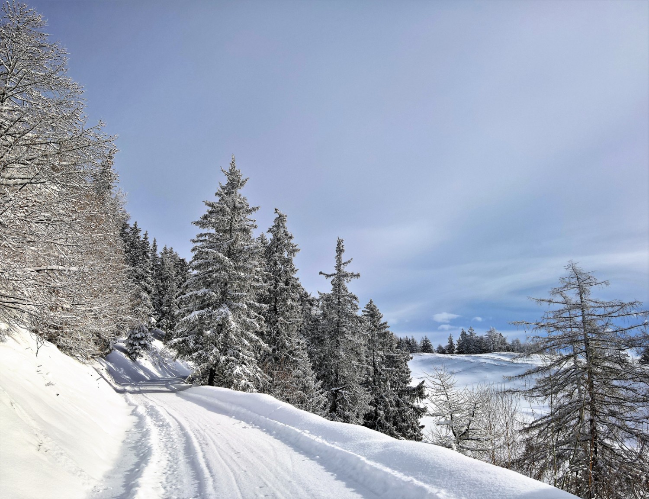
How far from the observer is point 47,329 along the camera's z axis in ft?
19.4

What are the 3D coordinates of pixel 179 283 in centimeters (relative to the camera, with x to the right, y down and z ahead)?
(-2607, 614, 5416)

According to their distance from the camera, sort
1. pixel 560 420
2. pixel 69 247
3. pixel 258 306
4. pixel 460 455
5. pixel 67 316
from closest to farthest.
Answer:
1. pixel 460 455
2. pixel 67 316
3. pixel 69 247
4. pixel 560 420
5. pixel 258 306

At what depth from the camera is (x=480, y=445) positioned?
15094 mm

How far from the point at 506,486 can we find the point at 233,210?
68.1ft

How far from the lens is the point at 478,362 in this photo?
7769cm

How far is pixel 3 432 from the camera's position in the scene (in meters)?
4.43

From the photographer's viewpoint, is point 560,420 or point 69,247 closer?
point 69,247

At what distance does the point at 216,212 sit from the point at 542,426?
20.8 metres

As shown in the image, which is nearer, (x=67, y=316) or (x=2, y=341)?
(x=67, y=316)

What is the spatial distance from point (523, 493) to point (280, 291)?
21773 mm

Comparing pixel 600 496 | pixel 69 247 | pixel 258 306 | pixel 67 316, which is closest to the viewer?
pixel 67 316

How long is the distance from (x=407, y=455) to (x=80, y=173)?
8.89 metres

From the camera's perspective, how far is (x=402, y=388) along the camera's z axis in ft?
97.0

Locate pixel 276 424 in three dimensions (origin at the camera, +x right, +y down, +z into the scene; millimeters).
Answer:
(-1339, 4907, 8445)

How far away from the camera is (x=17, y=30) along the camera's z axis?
20.9ft

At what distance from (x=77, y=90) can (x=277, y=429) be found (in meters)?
9.66

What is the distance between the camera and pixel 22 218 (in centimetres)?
531

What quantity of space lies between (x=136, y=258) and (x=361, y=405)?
1366 inches

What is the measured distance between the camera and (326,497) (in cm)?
441

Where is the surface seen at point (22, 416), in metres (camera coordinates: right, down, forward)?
(-5.29, 2.92, 5.29)

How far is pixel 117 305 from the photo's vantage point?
16516mm

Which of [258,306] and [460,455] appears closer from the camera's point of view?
[460,455]
